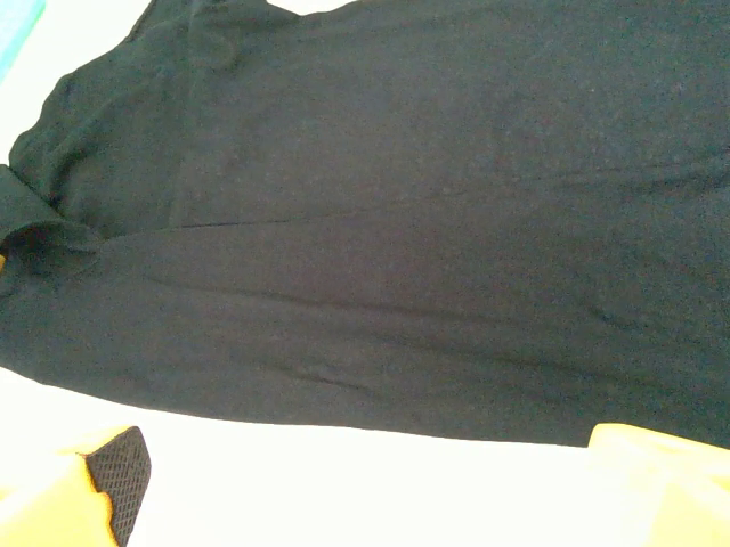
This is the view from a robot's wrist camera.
farther object (point (501, 317) | point (616, 497)) = Point (501, 317).
farther object (point (327, 352) | point (42, 405)) = Point (42, 405).
point (640, 26) depth = 28.7 centimetres.
camera range to point (99, 376) = 31.9 centimetres.
point (632, 50) range from camera = 28.3 centimetres.
range point (327, 352) to point (640, 26) = 29.0 centimetres.
